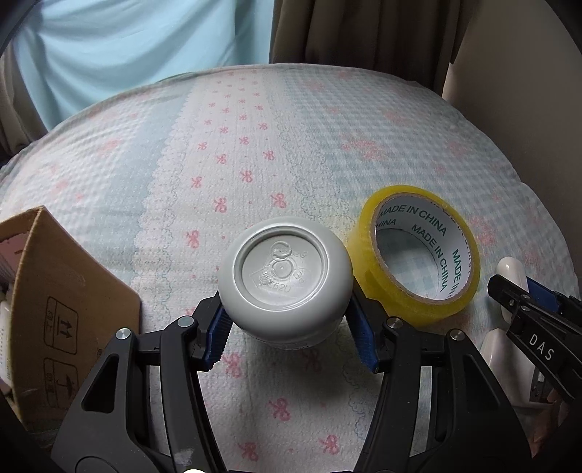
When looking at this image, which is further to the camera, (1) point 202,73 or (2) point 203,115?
(1) point 202,73

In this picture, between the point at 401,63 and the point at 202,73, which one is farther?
the point at 401,63

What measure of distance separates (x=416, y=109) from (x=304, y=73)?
23.4cm

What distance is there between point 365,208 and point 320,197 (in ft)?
0.189

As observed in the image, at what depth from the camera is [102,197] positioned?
7.03 inches

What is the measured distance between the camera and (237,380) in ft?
0.337

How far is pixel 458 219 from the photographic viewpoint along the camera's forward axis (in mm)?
127

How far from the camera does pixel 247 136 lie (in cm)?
23.4

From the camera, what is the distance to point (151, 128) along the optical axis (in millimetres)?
261

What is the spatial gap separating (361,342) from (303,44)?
677 millimetres

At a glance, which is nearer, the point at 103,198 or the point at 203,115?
the point at 103,198

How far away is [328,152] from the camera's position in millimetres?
218

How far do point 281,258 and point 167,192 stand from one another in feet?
0.505

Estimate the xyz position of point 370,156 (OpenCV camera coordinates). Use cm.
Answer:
(8.4, -7.0, 21.7)

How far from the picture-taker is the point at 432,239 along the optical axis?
0.148m

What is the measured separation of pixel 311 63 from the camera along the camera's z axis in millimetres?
520

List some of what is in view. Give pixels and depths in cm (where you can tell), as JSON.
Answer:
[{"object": "open cardboard box", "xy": [55, 302]}, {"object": "yellow tape roll", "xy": [418, 251], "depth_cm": 15.2}, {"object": "grey plastic bottle", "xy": [286, 286], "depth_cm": 7.7}]

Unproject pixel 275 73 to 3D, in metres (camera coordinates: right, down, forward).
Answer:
(-0.030, -0.305, 0.381)
